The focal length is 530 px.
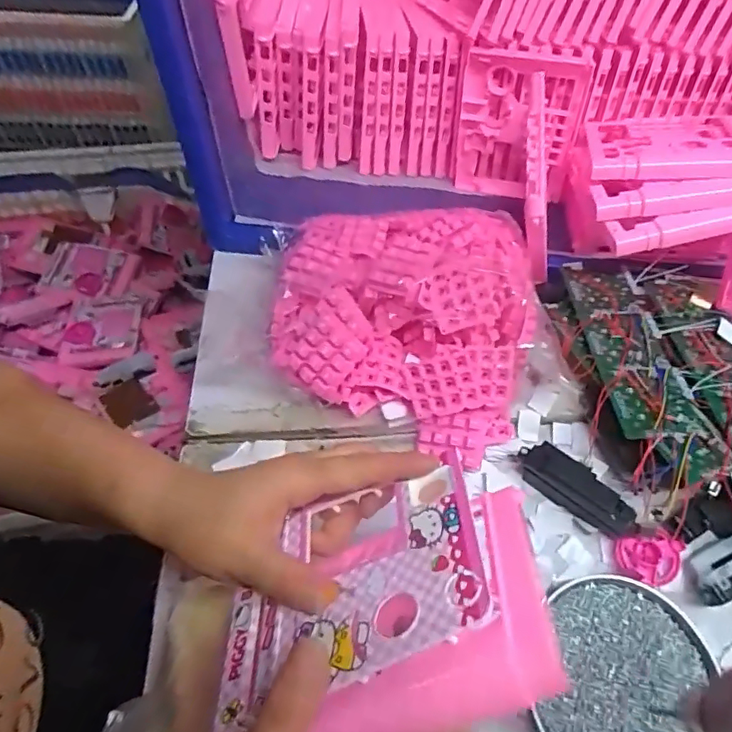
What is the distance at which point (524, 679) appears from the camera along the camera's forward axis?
20.1 centimetres

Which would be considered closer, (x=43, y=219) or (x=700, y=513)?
(x=700, y=513)

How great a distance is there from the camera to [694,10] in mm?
503

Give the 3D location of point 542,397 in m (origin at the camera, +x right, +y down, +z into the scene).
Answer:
(0.169, 0.030, 0.493)

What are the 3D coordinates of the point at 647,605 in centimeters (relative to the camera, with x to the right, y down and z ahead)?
(21.2, 17.9, 38.4)

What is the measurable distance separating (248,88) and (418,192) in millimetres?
225

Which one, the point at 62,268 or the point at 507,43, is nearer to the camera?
the point at 507,43

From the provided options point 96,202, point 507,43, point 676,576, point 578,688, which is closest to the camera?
point 578,688

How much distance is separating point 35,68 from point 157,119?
1.116 feet

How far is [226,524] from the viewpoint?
302 mm

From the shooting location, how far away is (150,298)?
3.797 ft

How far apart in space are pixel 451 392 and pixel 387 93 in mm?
373

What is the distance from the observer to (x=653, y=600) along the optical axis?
0.39 metres

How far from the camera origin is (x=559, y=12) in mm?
525

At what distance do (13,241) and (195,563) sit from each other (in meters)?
1.16

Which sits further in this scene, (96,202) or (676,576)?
(96,202)

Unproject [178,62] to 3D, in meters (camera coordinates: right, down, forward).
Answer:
(-0.164, -0.270, 0.490)

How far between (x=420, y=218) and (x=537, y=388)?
197mm

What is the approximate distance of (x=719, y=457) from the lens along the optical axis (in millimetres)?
423

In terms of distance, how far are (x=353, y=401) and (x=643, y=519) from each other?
10.09 inches

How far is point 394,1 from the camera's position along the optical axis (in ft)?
2.12

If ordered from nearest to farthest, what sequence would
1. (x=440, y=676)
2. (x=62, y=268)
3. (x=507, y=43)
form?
(x=440, y=676)
(x=507, y=43)
(x=62, y=268)

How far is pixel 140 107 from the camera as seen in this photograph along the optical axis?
5.690ft
